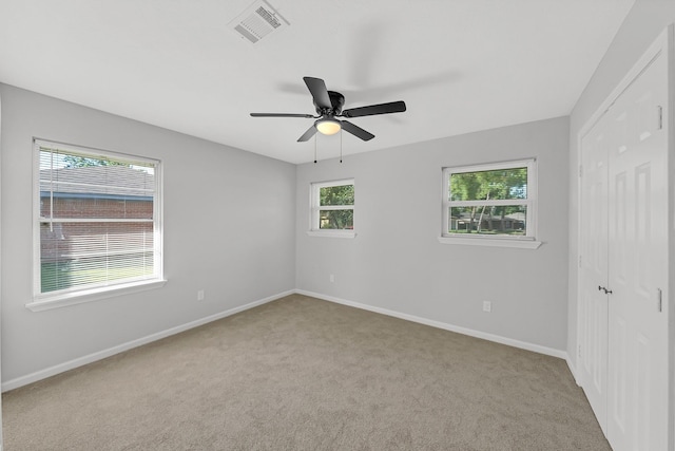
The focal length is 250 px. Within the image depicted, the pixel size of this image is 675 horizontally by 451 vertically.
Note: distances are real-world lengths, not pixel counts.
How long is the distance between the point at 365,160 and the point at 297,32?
8.40ft

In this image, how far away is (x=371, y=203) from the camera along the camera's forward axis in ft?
12.8

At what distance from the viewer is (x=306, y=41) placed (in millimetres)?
1546

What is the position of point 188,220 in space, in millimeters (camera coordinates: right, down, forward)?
(-1908, -67, 3246)

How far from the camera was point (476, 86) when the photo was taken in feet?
6.65

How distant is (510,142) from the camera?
285cm

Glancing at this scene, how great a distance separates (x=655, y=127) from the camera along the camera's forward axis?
42.2 inches

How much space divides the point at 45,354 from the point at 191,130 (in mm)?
2545

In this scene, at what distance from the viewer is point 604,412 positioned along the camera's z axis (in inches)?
63.9

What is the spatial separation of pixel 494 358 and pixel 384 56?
2896mm

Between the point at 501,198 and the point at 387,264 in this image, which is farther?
the point at 387,264

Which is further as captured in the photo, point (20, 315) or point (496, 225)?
point (496, 225)

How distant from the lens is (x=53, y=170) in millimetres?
2314

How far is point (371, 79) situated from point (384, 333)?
2.74 metres

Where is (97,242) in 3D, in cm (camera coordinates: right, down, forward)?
(-245, 17, 259)

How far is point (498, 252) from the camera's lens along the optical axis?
2.94 m

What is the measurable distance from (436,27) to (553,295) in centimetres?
276

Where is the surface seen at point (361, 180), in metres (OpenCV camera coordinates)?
(0.37, -0.72, 4.00)

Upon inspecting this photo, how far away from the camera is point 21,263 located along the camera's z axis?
6.93 feet

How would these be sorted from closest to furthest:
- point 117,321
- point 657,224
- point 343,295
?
point 657,224 < point 117,321 < point 343,295

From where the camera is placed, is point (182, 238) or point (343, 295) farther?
point (343, 295)

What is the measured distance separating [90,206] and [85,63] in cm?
139

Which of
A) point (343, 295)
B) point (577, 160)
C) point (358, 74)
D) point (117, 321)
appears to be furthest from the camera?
point (343, 295)
